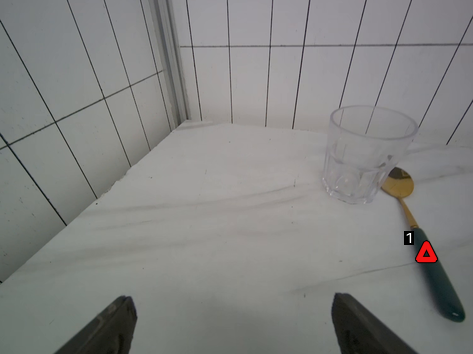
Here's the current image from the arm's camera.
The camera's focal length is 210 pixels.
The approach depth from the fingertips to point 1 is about 89 mm.
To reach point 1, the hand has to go right.
